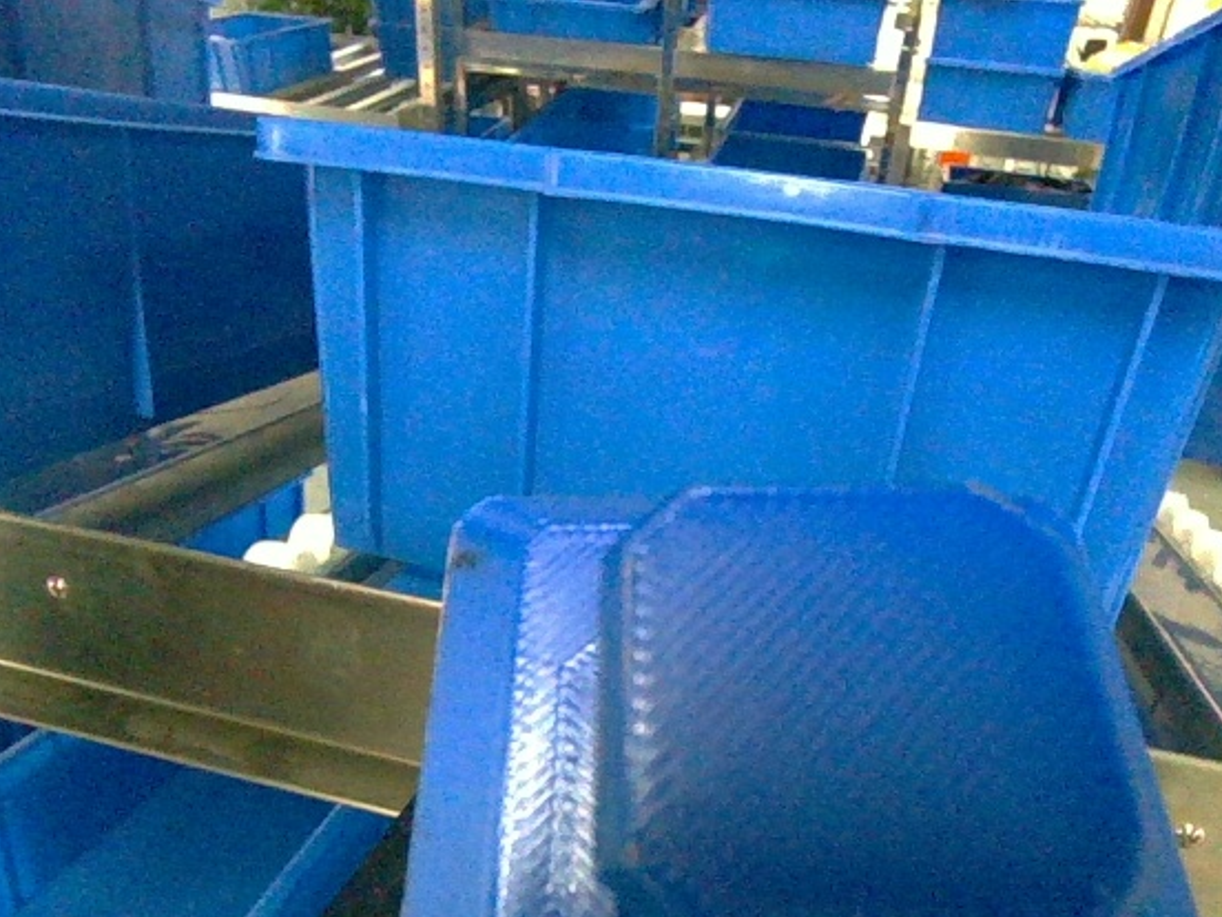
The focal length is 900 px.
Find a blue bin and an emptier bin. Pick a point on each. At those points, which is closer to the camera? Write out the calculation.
Blue bin: pixel (120, 284), depth ≈ 42.5 cm
Emptier bin: pixel (523, 335), depth ≈ 32.5 cm
Compare the depths: 32.5 < 42.5
Closer: emptier bin
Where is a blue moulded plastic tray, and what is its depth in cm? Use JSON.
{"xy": [576, 727], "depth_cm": 7.4}
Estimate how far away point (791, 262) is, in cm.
29.5
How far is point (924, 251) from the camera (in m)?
0.285
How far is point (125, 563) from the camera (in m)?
0.326
